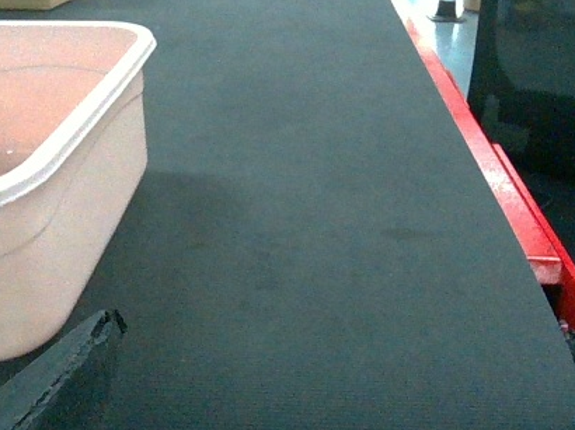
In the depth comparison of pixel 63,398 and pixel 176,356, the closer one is pixel 63,398.
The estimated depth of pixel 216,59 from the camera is 92.9 cm.
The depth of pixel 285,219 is 52.6 cm.
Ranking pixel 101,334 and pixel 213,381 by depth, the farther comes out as pixel 213,381.
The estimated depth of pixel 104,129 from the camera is 41.8 cm.
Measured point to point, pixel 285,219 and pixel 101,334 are 43.1 cm apart.
